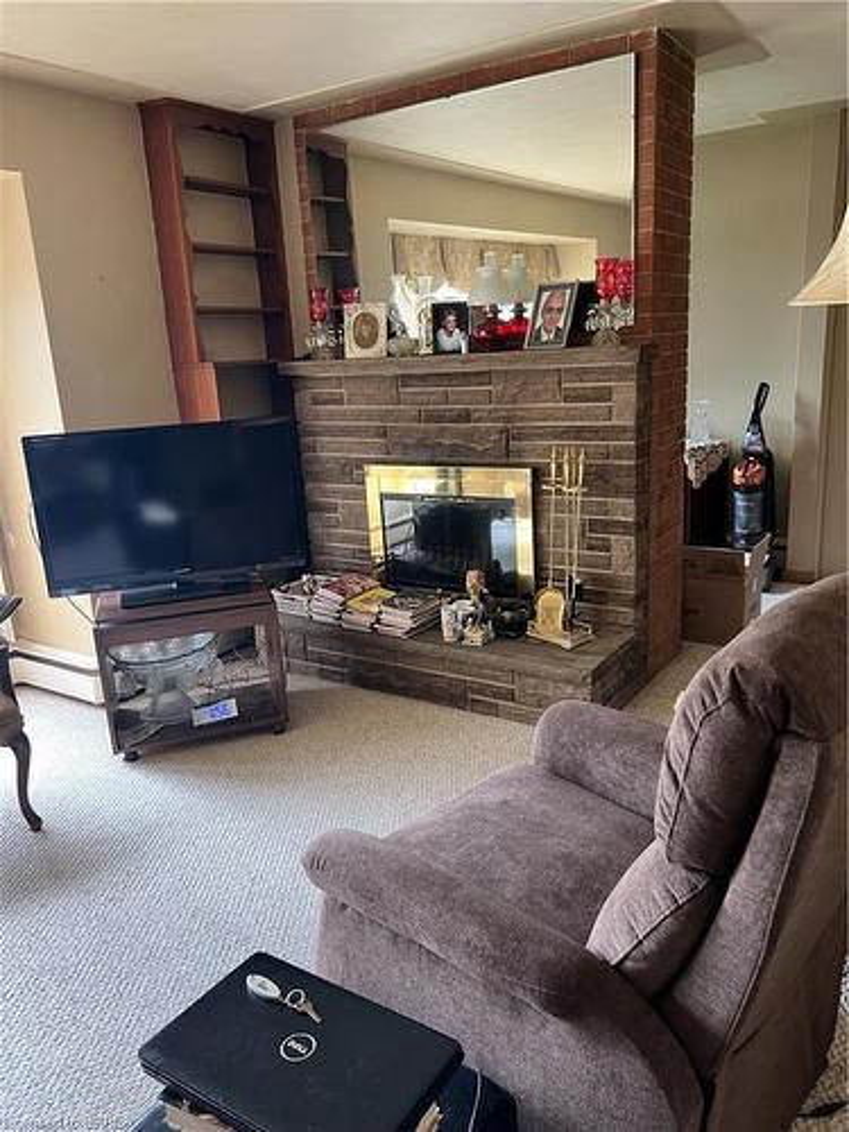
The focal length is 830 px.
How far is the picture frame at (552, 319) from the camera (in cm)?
325.8
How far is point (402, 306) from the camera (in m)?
3.699
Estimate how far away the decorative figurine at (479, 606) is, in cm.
337.3
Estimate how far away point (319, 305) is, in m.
3.797
